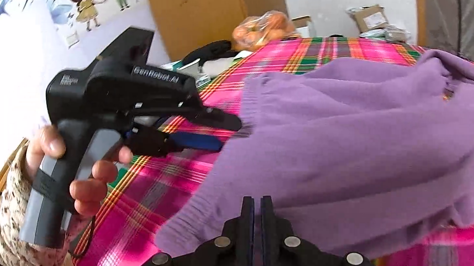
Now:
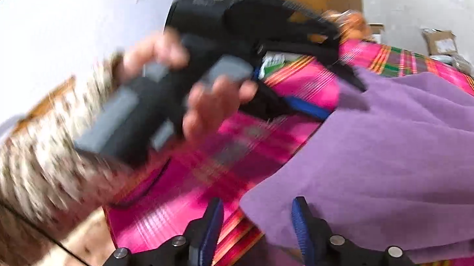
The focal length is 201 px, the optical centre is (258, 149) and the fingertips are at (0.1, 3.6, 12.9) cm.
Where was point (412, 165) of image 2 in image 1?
[318, 167]
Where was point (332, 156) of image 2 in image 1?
[230, 184]
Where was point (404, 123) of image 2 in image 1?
[309, 124]
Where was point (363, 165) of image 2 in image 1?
[265, 180]
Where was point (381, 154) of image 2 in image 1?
[283, 163]
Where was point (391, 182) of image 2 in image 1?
[296, 190]
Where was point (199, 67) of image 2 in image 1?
[79, 148]
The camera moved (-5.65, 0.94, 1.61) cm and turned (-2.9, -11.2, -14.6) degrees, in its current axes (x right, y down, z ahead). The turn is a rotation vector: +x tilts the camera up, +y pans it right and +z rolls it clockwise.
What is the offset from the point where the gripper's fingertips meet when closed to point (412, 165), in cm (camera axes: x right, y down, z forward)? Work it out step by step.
In image 1: (318, 167)
Lens distortion: too large to triangulate
Depth ≈ 13.2 cm
Right of the camera ≈ 13.0 cm
Down from the camera ≈ 1.4 cm
Offset = (right, down, depth) − fingertips = (13.0, 1.4, 13.2) − (0.1, 3.6, 12.9) = (12.9, -2.2, 0.3) cm
Is that point where the fingertips would close? no
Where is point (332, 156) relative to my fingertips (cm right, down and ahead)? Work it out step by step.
In image 1: (230, 184)
Lens distortion: small
Corrected for the turn = (230, 184) rotated by (2.9, 11.2, 14.6) degrees = (263, 170)
Disparity in x = 263 − 332 = -69 px
Pixels from centre = 263 − 258 = 5 px
Depth = (focal length × move right − pixels from centre × move ahead) / disparity = (201 × (-5.65) − 5 × 1.61) / (-69) = (-1135.65 − 8.05) / (-69) = -1143.7 / (-69) = 16.6 cm
Right of the camera ≈ 6.5 cm
Down from the camera ≈ 0.6 cm
Offset = (right, down, depth) − fingertips = (6.5, 0.6, 16.6) − (0.1, 3.6, 12.9) = (6.4, -3.0, 3.7) cm
Is that point where the fingertips would close? no
